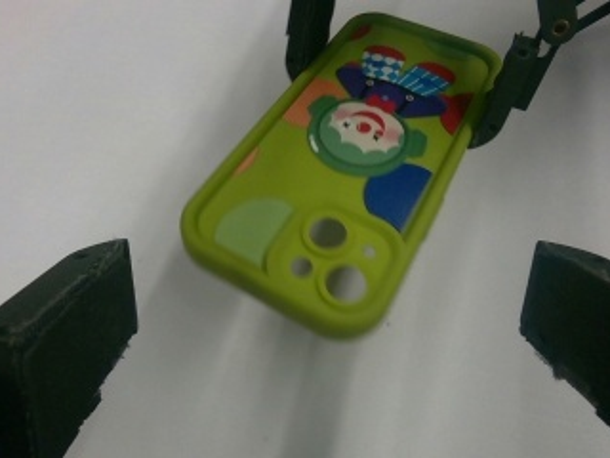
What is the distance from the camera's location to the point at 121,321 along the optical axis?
81 mm

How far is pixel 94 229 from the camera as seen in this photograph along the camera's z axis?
0.217m

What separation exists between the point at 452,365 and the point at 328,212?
0.099 metres

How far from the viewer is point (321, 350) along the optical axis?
0.188 metres

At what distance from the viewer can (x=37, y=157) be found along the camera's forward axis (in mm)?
242

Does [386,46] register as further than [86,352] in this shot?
Yes

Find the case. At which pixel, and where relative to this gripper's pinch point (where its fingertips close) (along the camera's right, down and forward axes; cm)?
(336, 191), offset (0.5, -2.0, 3.1)

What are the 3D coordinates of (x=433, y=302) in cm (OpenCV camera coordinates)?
(6.2, 3.5, 20.0)

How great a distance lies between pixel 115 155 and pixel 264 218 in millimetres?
150

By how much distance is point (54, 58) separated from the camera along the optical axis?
0.940ft

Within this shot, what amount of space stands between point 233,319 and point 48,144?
0.165 meters

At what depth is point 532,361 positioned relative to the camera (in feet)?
0.616

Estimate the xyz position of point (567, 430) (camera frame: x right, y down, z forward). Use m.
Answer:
(0.109, 0.084, 0.174)

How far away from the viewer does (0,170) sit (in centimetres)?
23.7

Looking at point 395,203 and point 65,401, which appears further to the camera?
point 395,203

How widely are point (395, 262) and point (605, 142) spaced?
20.7 cm

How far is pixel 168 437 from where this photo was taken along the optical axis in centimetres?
16.8

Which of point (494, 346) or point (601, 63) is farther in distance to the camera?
point (601, 63)
